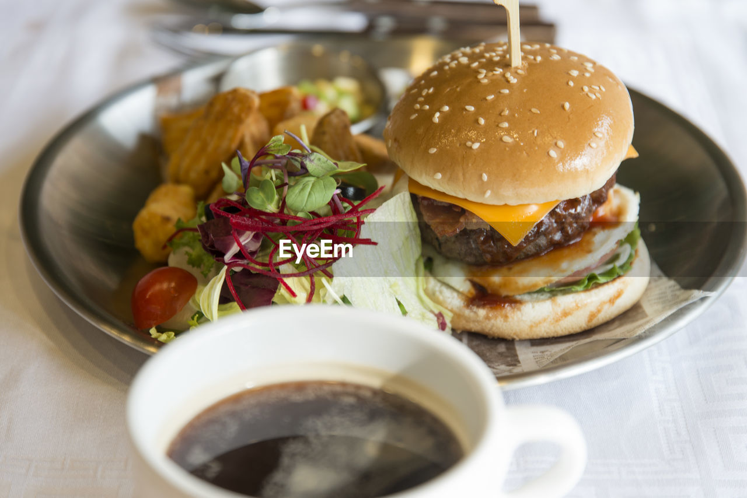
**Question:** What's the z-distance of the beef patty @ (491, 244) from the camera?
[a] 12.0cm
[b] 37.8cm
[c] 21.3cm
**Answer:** b

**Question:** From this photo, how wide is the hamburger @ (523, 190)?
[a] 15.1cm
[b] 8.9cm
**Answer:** b

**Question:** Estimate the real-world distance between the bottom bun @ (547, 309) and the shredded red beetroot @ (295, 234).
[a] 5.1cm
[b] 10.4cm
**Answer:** b

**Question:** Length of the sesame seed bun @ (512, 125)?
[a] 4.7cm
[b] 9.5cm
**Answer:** b

